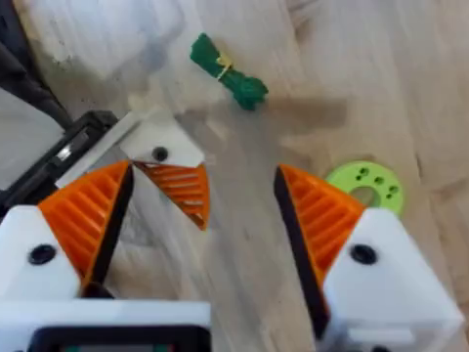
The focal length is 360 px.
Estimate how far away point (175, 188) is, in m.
0.27
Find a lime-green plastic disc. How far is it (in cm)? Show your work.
Position in the image: (357, 175)
Opposite edges: (338, 167), (404, 200)
Size in pixels = sqrt((404 - 338)^2 + (200 - 167)^2) = 74 px
Real size: about 8.1 cm
Distance from the camera = focal length * real size / size in pixels = 360 * 8.1 / 74 = 39.4 cm
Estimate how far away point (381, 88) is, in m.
0.40
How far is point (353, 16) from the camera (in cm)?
39.0
